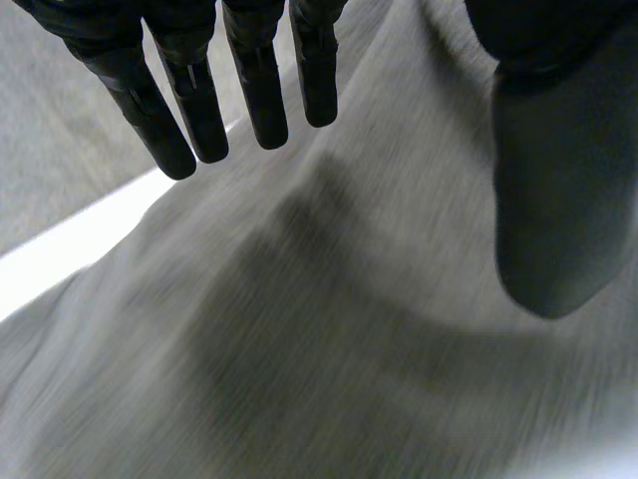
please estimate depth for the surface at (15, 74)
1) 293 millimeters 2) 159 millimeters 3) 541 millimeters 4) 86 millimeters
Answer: 3
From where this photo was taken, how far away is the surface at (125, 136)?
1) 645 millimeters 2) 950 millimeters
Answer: 1
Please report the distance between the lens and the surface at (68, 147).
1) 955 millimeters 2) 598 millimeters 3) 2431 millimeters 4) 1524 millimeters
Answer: 2
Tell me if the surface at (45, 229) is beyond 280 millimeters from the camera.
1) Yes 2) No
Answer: 1
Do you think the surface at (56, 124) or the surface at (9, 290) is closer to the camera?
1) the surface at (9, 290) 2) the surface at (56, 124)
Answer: 1
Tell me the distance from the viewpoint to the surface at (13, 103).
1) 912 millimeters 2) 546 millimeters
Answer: 2
